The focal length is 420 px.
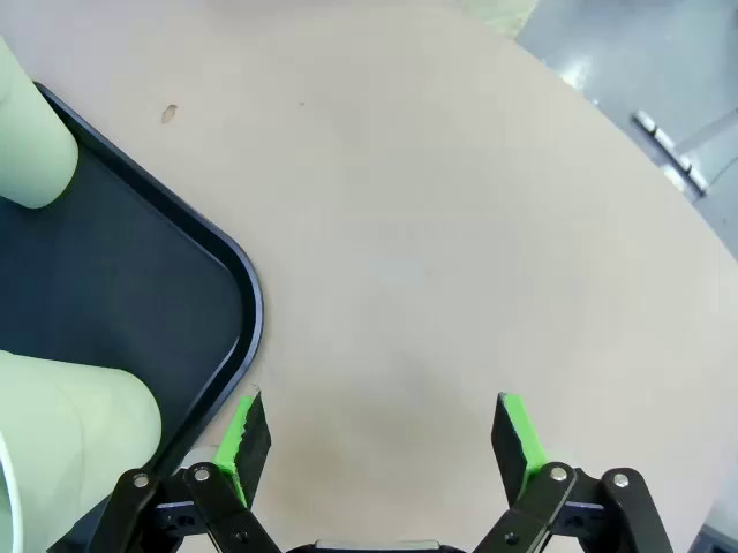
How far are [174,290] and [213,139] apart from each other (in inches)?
4.19

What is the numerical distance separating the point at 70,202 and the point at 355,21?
259 millimetres

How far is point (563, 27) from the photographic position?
4.201 ft

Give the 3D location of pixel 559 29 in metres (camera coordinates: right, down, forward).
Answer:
(0.737, -1.018, 1.286)

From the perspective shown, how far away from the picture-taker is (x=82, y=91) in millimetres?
254

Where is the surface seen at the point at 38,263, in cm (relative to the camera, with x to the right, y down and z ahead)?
(-23.4, -2.0, 22.9)

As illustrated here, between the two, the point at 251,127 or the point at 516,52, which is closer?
the point at 251,127

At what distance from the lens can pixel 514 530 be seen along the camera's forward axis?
0.243 ft

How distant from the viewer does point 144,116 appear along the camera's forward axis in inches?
10.14

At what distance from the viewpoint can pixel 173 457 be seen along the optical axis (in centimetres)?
22.1

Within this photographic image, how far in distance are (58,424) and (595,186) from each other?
0.366m

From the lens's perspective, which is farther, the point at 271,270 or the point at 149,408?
the point at 271,270

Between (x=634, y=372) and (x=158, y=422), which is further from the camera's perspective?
(x=634, y=372)

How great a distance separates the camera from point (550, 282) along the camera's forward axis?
27.5 cm

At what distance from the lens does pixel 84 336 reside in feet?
0.746

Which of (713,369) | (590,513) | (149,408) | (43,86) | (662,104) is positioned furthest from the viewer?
(662,104)

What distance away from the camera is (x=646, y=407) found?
0.272 m

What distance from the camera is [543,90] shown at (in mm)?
303

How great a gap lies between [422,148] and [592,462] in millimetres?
259

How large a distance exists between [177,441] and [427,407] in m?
0.156

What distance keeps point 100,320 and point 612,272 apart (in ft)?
1.195

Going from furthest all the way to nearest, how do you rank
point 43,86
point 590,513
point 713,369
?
point 713,369, point 43,86, point 590,513

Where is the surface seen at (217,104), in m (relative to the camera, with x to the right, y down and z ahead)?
(-0.109, -0.133, 0.266)
